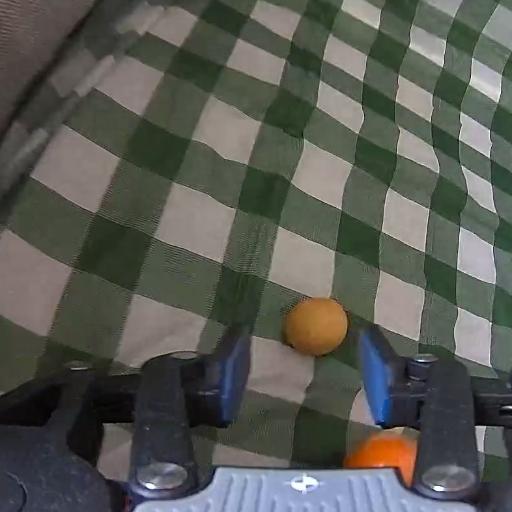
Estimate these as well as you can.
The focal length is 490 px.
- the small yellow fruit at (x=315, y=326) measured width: 2.8 cm
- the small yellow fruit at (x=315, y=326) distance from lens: 20.5 cm
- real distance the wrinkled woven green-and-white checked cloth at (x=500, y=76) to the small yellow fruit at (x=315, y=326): 30.2 cm
